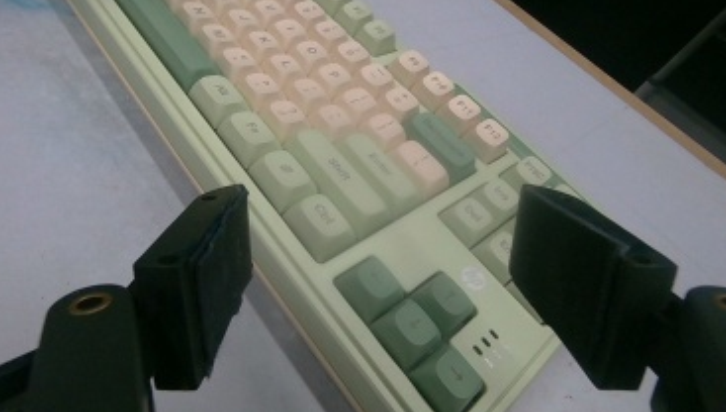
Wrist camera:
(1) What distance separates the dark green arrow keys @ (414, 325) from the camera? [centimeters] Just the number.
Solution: 13.8
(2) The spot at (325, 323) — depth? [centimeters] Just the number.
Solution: 13.8
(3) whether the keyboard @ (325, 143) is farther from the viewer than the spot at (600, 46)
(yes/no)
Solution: no
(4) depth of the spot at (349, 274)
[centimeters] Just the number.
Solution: 14.5
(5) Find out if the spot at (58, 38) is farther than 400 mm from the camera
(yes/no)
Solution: no
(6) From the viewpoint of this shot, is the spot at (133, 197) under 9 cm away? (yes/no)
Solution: no
